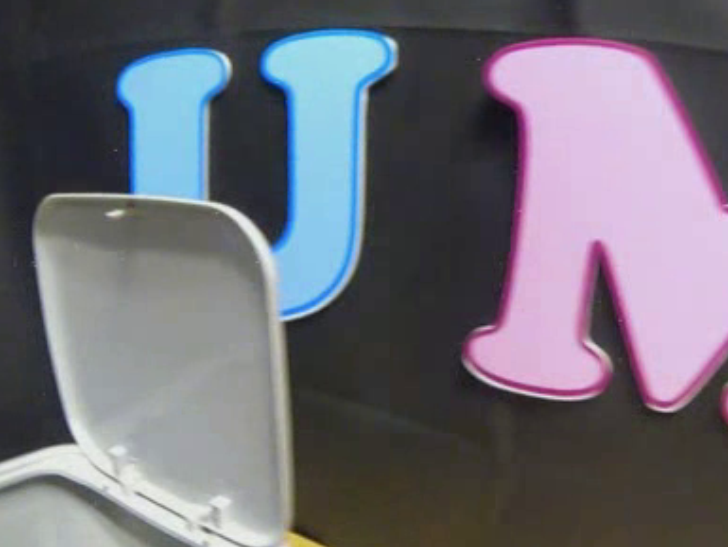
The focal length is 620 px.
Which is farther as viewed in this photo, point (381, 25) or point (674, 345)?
point (381, 25)

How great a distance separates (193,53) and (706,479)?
0.619m

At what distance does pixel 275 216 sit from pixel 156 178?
130 millimetres

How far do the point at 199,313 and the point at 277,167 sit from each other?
326 mm

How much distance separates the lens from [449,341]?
478mm

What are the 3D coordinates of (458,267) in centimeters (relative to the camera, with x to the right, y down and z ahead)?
(7.3, -0.6, 46.3)

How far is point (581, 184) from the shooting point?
40.2cm

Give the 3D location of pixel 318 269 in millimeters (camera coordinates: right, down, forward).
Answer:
(-39, -4, 523)

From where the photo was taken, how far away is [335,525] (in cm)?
61.9

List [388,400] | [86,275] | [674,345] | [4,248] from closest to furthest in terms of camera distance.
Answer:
1. [86,275]
2. [674,345]
3. [388,400]
4. [4,248]

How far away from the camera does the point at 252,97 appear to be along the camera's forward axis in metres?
0.543

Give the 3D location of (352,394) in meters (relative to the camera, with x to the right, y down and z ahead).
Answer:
(-0.010, 0.125, 0.543)

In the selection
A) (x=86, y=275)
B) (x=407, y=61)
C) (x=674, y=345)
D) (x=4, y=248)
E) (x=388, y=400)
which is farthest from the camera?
(x=4, y=248)

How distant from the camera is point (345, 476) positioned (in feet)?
1.907

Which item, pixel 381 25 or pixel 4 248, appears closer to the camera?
pixel 381 25

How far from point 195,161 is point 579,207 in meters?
0.350

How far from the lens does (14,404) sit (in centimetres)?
73.4

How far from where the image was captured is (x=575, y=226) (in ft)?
1.338

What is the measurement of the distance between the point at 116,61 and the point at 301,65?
228mm

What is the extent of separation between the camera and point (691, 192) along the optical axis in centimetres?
36.6

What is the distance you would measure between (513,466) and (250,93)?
1.472 ft

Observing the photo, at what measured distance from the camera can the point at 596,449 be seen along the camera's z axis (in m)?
0.432

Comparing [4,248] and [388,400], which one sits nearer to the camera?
[388,400]
